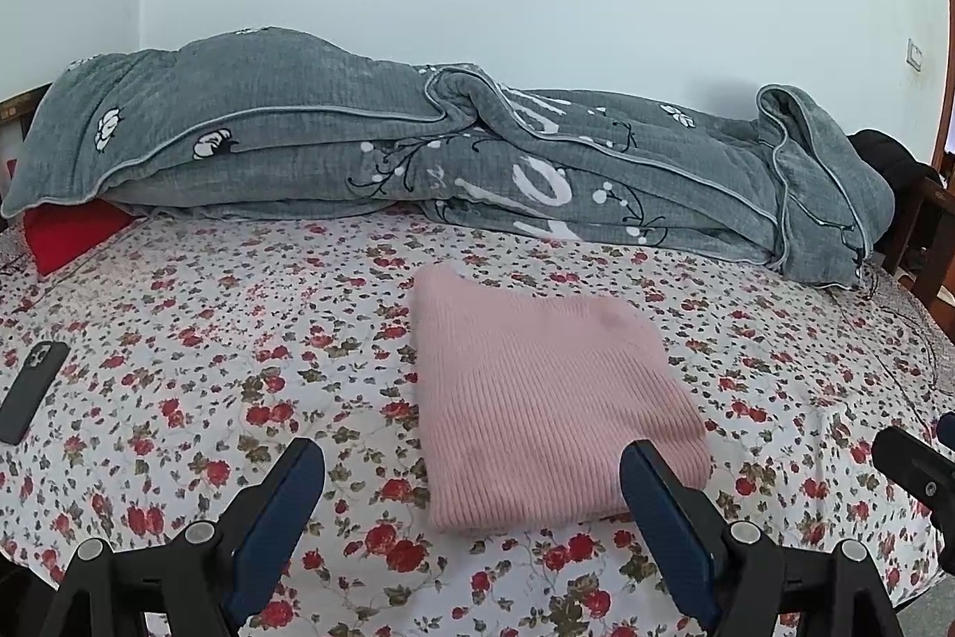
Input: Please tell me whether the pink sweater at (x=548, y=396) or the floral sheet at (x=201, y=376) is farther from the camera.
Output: The floral sheet
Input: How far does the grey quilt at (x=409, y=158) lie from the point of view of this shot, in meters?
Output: 0.589 meters
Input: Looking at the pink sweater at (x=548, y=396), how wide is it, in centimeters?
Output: 19.3 centimeters
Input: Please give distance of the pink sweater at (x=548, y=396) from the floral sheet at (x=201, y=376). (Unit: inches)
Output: 11.9 inches
